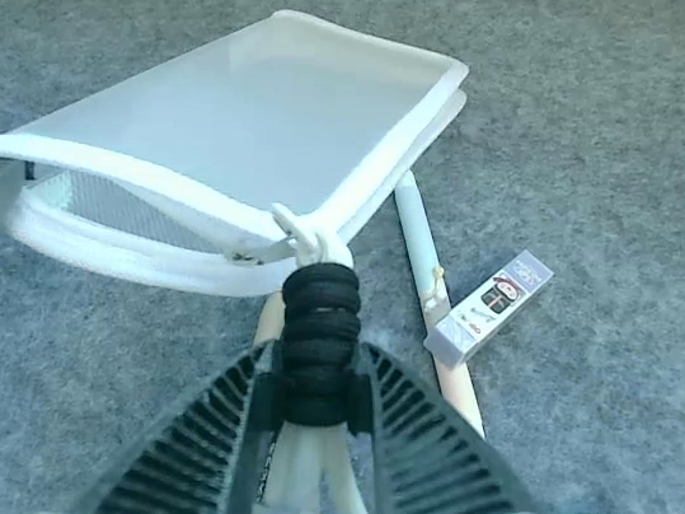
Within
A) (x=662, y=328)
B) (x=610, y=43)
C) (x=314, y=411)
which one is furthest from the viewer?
(x=610, y=43)

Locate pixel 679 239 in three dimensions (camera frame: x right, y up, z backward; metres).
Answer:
(0.148, 0.008, -0.250)

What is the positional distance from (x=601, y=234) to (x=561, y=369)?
0.229 feet

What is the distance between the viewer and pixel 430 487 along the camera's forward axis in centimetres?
8.4

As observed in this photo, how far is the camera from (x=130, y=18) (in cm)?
39.3

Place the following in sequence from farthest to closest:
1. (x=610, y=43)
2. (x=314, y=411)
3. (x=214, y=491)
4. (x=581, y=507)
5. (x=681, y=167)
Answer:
(x=610, y=43), (x=681, y=167), (x=581, y=507), (x=314, y=411), (x=214, y=491)

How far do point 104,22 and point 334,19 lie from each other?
0.161 meters

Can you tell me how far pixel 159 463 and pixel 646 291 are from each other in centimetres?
21.6

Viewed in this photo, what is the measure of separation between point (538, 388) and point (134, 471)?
0.568 feet

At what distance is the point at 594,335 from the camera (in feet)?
0.757

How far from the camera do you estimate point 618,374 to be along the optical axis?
0.724 ft

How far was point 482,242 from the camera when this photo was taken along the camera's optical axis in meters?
0.261

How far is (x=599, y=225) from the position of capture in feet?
0.849

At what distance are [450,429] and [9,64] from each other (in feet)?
1.319

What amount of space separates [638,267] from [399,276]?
0.102 m

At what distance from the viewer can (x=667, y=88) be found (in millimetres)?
300

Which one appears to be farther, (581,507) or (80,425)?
(80,425)

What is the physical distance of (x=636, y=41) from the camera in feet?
1.057

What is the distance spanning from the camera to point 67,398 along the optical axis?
244 millimetres

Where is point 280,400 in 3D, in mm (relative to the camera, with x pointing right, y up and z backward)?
(-13, -30, -122)

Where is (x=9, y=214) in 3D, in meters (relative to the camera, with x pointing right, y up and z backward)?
(-0.099, 0.013, -0.172)

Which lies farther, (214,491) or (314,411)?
(314,411)
